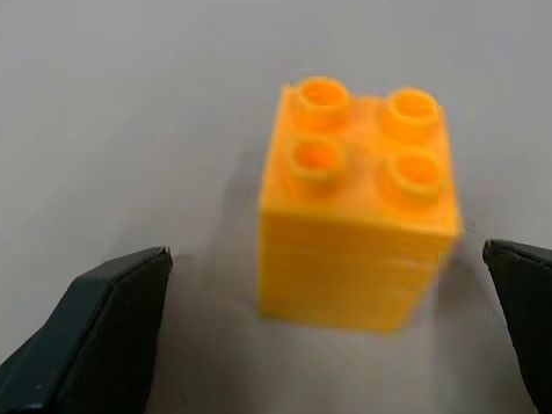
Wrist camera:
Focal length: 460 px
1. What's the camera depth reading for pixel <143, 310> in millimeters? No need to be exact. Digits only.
80
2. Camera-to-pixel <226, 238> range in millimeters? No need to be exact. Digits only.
111
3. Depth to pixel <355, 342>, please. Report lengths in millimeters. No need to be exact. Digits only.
99
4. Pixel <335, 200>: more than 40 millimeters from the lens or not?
Yes
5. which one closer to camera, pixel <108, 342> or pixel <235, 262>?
pixel <108, 342>
